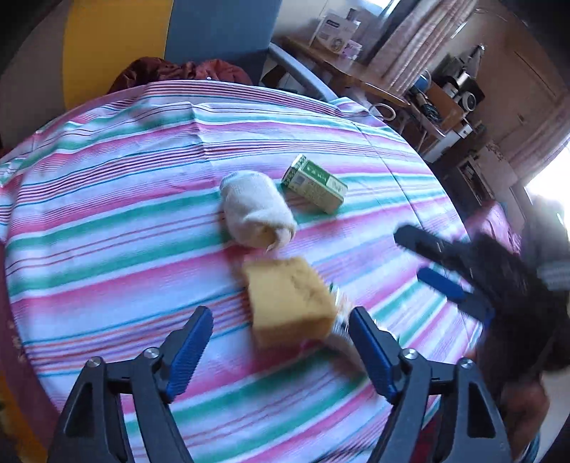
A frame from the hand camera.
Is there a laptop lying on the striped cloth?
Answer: No.
I'd like to know the width of the thing @ (x=255, y=214). In centimetres, please.
Answer: Somewhere near 5.5 centimetres.
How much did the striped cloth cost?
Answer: The photo can't tell.
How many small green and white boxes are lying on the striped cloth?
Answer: One.
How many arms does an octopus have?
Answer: Eight.
